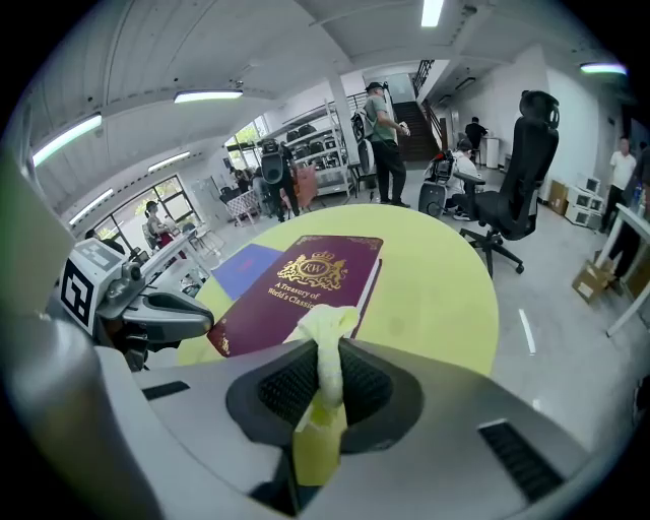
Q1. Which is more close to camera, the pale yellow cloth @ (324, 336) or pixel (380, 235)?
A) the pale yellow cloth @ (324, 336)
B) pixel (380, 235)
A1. A

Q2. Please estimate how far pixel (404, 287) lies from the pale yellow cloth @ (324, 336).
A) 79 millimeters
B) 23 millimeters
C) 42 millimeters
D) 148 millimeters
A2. D

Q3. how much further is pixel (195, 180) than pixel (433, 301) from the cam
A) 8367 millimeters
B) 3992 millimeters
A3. B

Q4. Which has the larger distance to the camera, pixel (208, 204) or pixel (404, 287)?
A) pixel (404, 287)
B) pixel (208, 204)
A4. B

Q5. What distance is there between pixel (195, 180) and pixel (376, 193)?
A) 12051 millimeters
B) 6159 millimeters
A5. B

